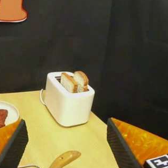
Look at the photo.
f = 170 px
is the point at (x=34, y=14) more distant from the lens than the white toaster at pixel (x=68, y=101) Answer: yes
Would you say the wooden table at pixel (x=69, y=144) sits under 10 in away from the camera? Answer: no
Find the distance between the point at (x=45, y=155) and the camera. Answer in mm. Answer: 485
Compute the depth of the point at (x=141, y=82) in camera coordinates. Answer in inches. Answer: 34.3
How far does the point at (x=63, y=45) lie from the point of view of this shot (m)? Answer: 0.905
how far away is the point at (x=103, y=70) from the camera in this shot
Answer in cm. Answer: 105.7
